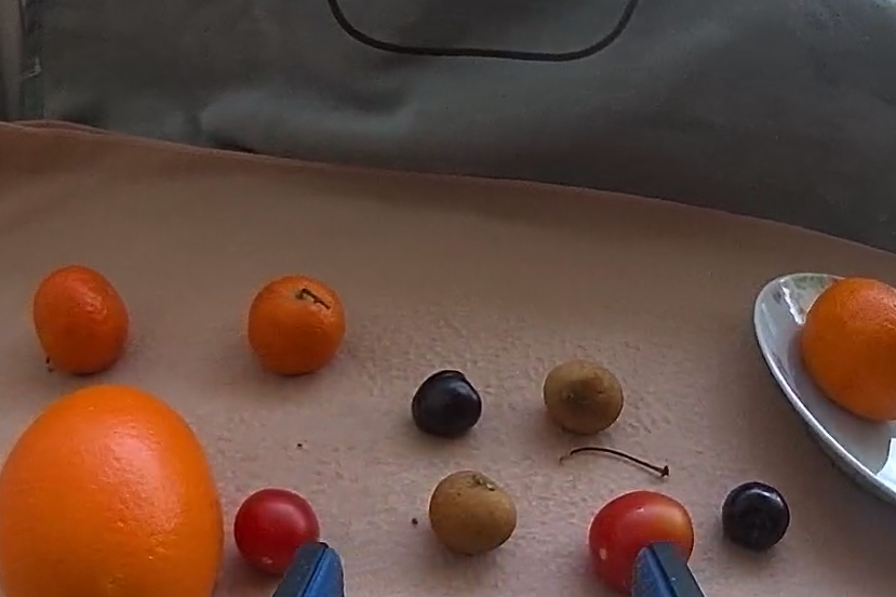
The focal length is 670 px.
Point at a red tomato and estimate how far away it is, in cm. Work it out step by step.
Pixel: (642, 517)
Opposite edges: (592, 561), (685, 508)
Span in pixels = √((685 - 592)² + (561 - 508)²) = 107 px
True span ≈ 3.3 cm
Depth = focal length × true span / span in pixels = 670 × 3.3 / 107 = 20.7 cm
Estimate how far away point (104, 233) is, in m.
0.278
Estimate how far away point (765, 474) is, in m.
0.250
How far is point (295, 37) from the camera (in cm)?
29.7
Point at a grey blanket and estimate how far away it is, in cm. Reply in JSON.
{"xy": [769, 82], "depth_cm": 31.6}
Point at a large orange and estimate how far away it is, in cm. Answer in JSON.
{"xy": [108, 527], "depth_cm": 12.7}
